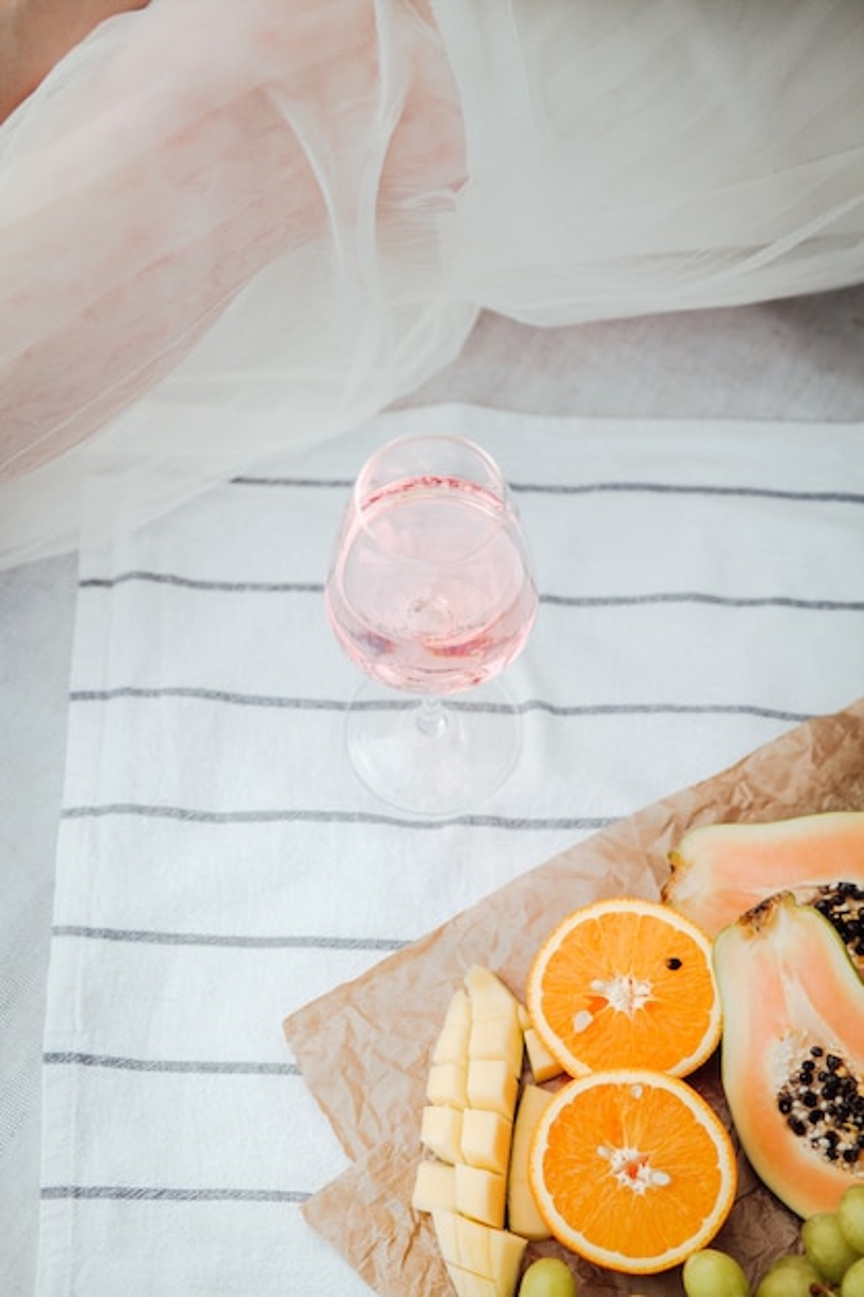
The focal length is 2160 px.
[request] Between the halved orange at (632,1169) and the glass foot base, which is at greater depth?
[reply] The glass foot base.
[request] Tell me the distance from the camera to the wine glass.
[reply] 83.3 centimeters.
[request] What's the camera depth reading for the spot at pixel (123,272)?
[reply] 85.5 centimeters.
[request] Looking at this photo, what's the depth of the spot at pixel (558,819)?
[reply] 93.5 centimeters.
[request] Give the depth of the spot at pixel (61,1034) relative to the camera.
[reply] 88.4 centimeters.
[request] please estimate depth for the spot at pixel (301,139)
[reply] 87.0 centimeters.
